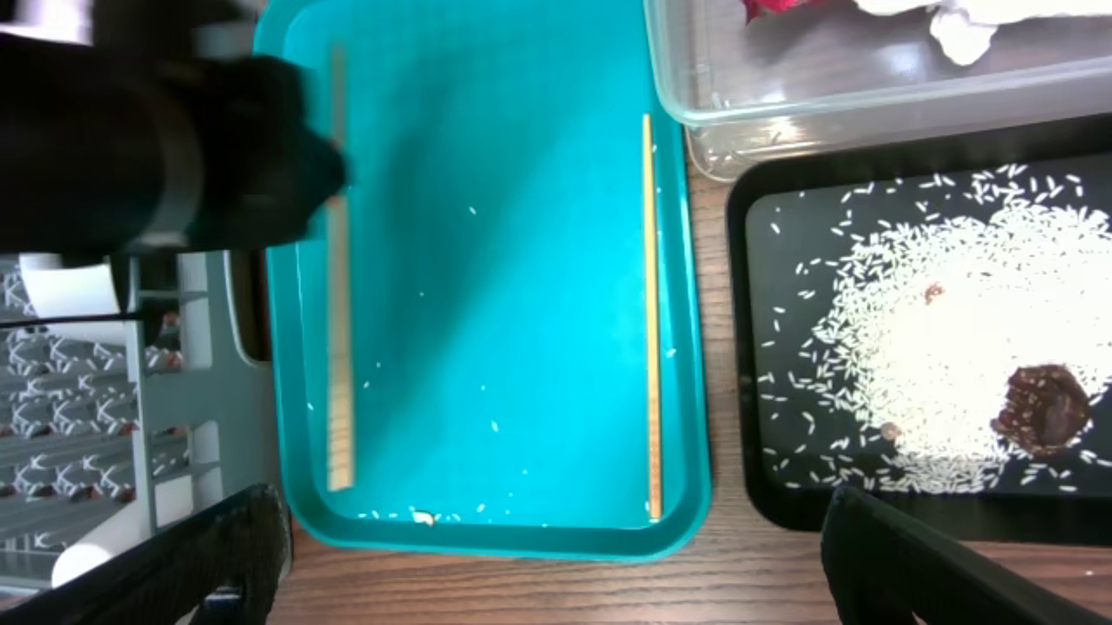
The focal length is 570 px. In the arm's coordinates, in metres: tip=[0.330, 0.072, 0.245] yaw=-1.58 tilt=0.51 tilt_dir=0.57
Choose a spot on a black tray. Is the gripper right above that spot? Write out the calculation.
Black tray: at (1036, 518)
Going straight down, the gripper lands at: (677, 368)
Gap right in the picture ≈ 0.172 m
Gap up in the picture ≈ -0.066 m
Picture right, in the arm's axes = (cos(yaw), sin(yaw)) = (cos(-1.58), sin(-1.58)) = (-0.009, -1.000)
Picture up, in the arm's axes = (-sin(yaw), cos(yaw)) = (1.000, -0.009)
Move = gap right * picture right + gap up * picture up = 0.172 * (-0.009, -1.000) + (-0.066) * (1.000, -0.009) = (-0.068, -0.171) m
Goal = tip + move = (0.330, 0.072) + (-0.068, -0.171) = (0.262, -0.099) m
Distance to move = sqrt((-0.068)^2 + (-0.171)^2) = 0.184 m
Lined up (within 0.02 m)? 0.184 >= 0.02, so no
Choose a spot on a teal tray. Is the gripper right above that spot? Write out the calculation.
Teal tray: at (499, 85)
Going straight down, the gripper lands at: (677, 368)
Gap right in the picture ≈ -0.115 m
Gap up in the picture ≈ 0.179 m
Picture right, in the arm's axes = (cos(yaw), sin(yaw)) = (cos(-1.58), sin(-1.58)) = (-0.009, -1.000)
Picture up, in the arm's axes = (-sin(yaw), cos(yaw)) = (1.000, -0.009)
Move = gap right * picture right + gap up * picture up = -0.115 * (-0.009, -1.000) + 0.179 * (1.000, -0.009) = (0.180, 0.113) m
Goal = tip + move = (0.330, 0.072) + (0.180, 0.113) = (0.510, 0.185) m
Distance to move = sqrt(0.180^2 + 0.113^2) = 0.213 m
Lined up (within 0.02 m)? 0.213 >= 0.02, so no
